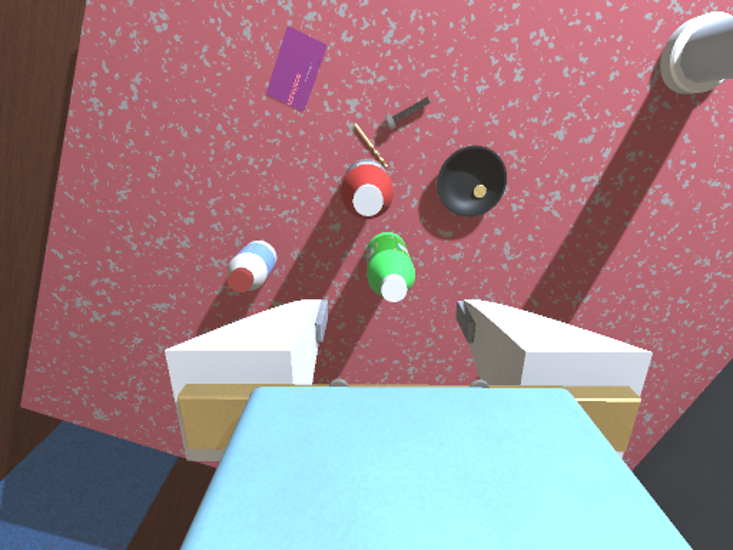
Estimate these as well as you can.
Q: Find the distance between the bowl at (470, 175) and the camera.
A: About 55.0 centimeters
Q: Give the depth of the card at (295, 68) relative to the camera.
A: About 50.3 centimeters
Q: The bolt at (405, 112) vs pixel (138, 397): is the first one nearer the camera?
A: Yes
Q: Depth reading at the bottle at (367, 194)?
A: About 38.4 centimeters
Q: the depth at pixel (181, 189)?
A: About 55.7 centimeters
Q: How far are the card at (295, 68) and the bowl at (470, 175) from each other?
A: About 27.6 centimeters
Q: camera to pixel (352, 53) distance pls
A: About 49.9 centimeters
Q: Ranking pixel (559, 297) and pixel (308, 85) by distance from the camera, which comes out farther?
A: Pixel (559, 297)
